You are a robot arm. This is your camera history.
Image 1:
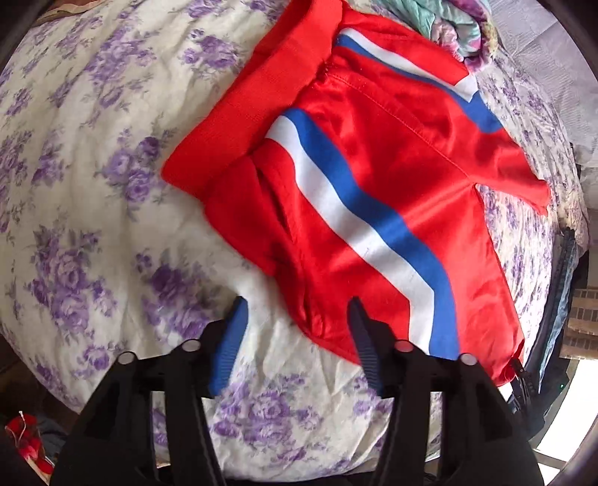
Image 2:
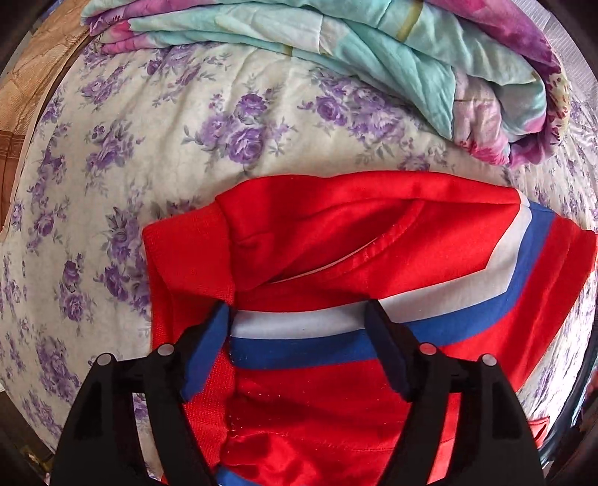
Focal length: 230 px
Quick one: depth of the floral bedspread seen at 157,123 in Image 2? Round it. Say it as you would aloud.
Ten centimetres.
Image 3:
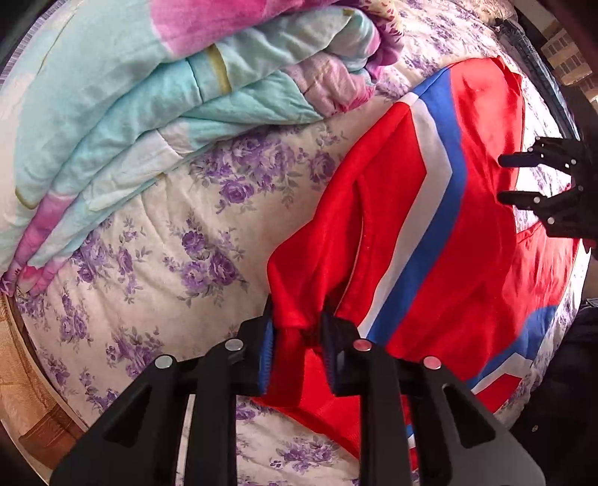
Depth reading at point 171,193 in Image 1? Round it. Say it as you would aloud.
Ten centimetres.
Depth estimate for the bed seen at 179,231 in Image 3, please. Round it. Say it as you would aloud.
Fourteen centimetres.
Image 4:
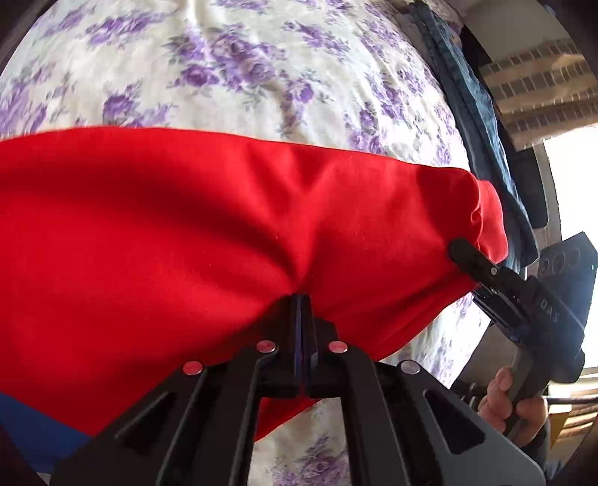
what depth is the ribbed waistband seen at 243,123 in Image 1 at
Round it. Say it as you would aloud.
Eleven centimetres.
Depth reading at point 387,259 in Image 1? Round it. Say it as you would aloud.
Twelve centimetres.
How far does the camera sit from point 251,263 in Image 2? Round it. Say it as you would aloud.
Ten centimetres.
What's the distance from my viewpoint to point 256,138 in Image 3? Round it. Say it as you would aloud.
Fourteen centimetres.
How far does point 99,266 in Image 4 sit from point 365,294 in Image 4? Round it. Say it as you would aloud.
Thirteen centimetres.
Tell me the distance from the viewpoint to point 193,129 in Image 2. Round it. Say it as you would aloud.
Eleven centimetres.
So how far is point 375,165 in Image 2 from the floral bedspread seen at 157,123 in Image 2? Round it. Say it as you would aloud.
Thirteen centimetres.
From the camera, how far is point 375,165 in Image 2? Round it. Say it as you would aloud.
Eleven centimetres.
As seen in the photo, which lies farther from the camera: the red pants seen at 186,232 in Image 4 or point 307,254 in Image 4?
Point 307,254 in Image 4.
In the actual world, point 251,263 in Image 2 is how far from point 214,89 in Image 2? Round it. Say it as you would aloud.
Eleven centimetres.
